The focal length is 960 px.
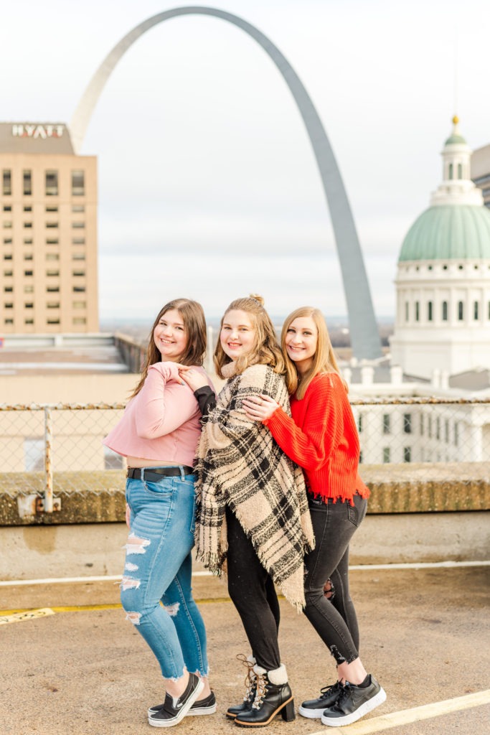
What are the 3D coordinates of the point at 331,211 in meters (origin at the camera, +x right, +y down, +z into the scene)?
(6.07, -11.00, 67.50)

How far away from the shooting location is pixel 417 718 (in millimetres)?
4039

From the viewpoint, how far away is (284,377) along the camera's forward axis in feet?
13.4

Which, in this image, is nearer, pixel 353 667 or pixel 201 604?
pixel 353 667

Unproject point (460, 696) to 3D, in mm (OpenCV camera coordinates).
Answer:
(957, 1463, 4258)

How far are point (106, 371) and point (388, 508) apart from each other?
1785 cm

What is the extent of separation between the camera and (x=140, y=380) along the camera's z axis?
4172mm

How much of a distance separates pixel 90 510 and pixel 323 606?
2.40 meters

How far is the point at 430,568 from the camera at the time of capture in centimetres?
636

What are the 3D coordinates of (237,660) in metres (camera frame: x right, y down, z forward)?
(-0.04, 1.46, 4.78)

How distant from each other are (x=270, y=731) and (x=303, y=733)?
14cm

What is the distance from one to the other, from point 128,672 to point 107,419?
1197 cm

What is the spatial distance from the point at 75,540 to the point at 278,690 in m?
2.44

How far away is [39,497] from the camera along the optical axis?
6.02 metres

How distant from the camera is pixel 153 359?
4266 mm

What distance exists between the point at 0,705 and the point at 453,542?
3376 millimetres

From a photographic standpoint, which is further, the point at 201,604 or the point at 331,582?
the point at 201,604

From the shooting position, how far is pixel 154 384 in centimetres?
391

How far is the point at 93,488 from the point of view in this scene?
20.1 feet

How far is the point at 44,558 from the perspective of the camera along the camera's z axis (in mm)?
6074
